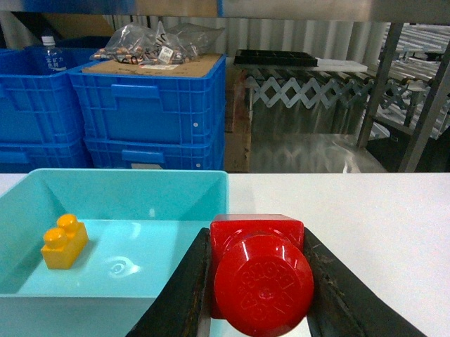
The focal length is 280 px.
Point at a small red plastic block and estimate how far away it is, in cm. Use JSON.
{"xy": [263, 275], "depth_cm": 7.2}
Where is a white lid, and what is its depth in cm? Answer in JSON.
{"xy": [49, 40], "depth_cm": 86.2}
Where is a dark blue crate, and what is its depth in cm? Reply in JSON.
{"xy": [127, 108], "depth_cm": 64.5}
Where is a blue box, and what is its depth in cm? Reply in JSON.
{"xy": [143, 215], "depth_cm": 49.6}
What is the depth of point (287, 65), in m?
1.576
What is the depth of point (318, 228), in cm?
51.2
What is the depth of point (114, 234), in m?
0.467
